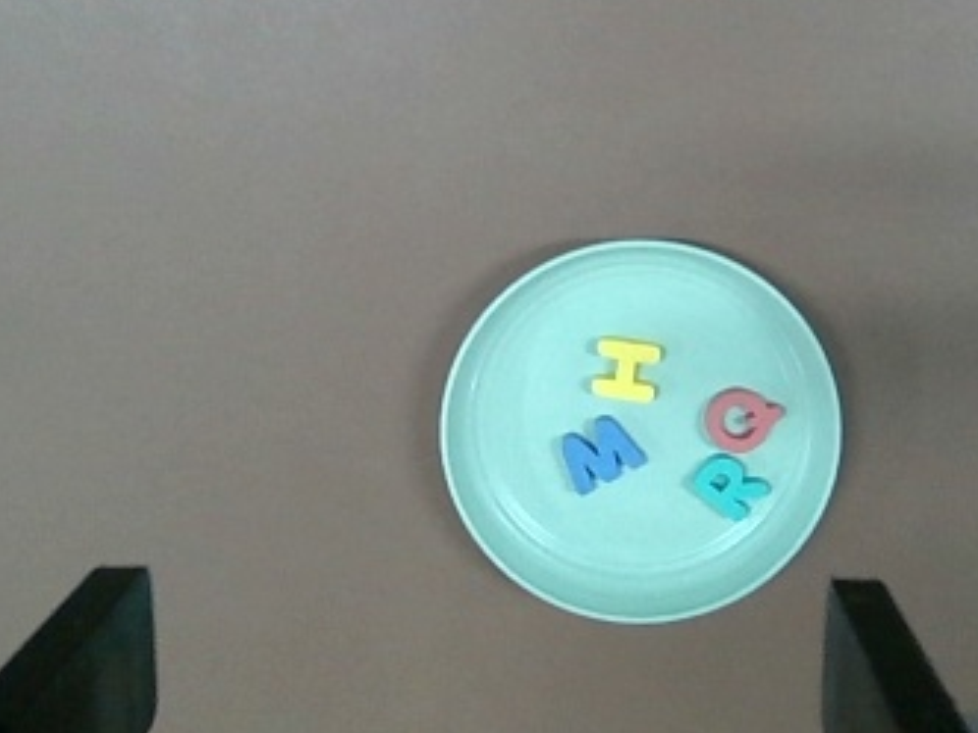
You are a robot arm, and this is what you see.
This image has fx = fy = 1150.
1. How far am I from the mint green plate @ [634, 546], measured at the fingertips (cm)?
Approximately 45.0 cm.
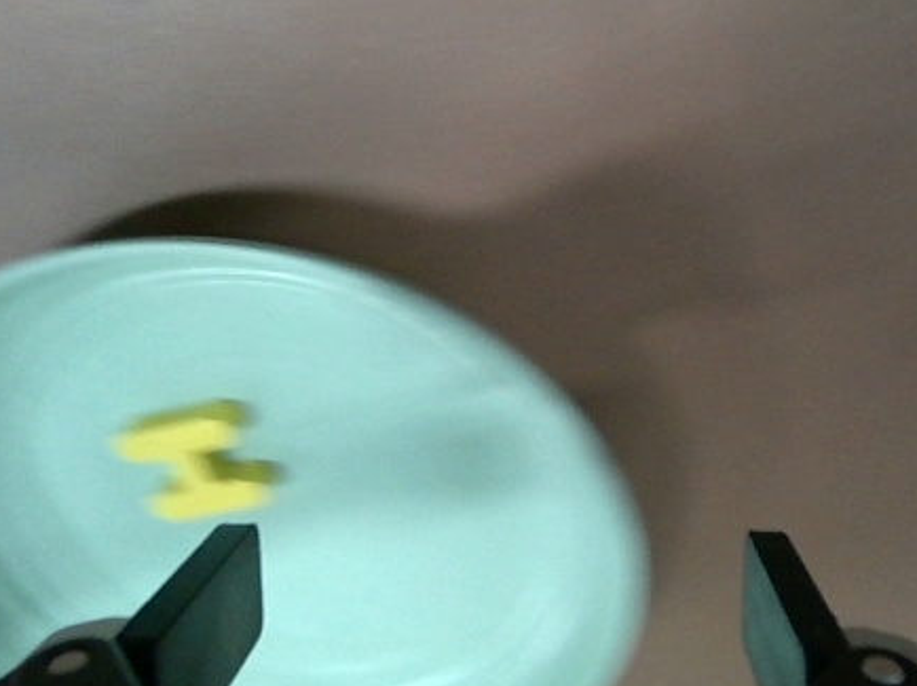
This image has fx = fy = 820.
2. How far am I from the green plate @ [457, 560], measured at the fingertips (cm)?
Approximately 7.7 cm.
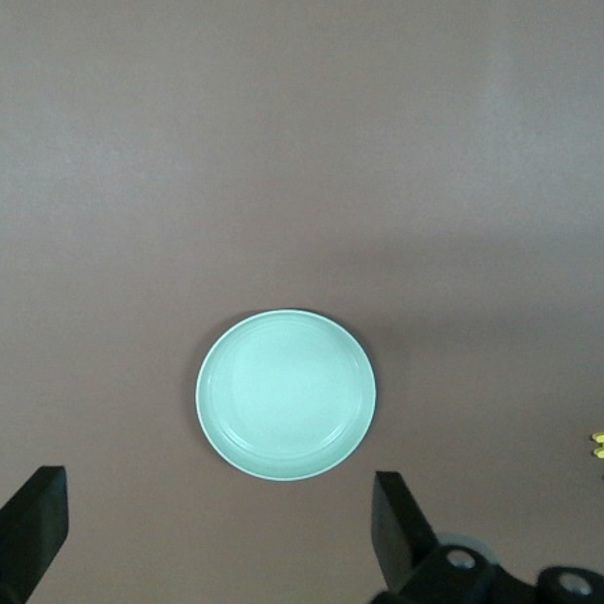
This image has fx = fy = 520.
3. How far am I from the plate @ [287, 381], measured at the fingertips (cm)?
Approximately 43.1 cm.
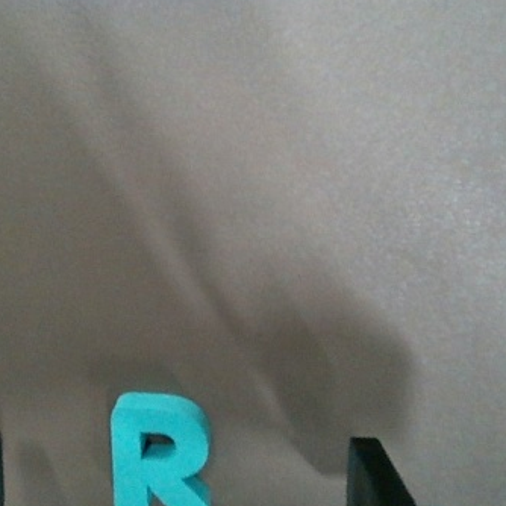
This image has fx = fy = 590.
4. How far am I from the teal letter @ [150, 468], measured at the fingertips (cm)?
Approximately 1.9 cm.
